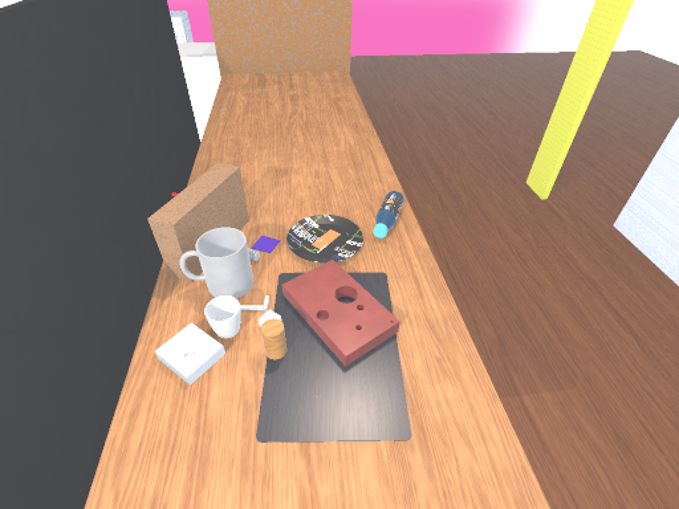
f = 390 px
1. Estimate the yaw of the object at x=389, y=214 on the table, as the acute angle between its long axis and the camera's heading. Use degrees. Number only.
19
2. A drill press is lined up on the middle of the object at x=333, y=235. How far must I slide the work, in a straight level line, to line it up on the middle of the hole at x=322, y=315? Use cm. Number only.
23.3
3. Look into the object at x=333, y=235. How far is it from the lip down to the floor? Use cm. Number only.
0.9
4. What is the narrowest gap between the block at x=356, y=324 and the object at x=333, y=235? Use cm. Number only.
1.0
